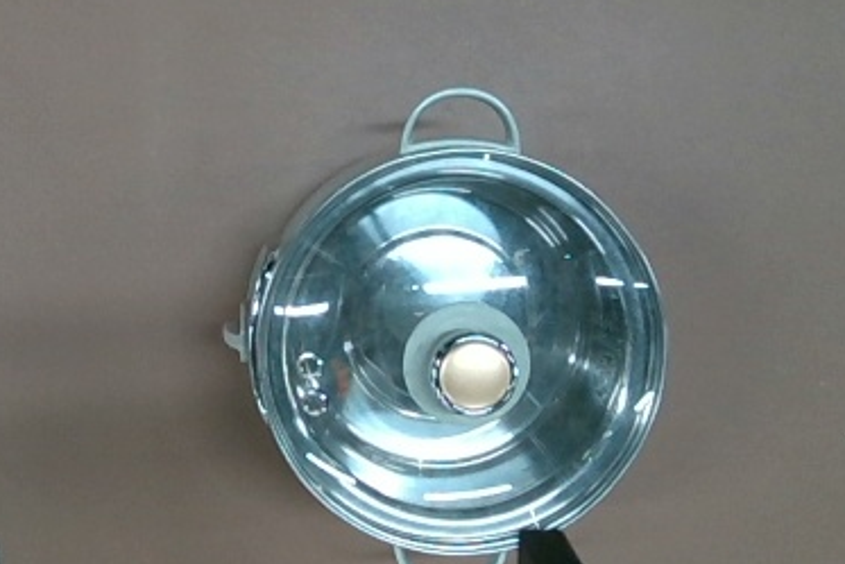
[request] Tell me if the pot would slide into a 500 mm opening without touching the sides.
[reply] Yes
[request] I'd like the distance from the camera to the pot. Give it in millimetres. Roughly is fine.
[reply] I'd estimate 463 mm.
